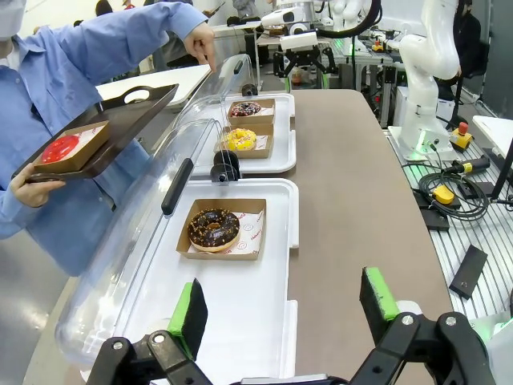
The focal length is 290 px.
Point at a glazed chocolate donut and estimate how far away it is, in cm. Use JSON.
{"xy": [212, 230], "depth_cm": 49.8}
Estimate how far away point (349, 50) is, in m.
2.100
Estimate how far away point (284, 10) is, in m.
0.528
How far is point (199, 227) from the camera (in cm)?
50.2
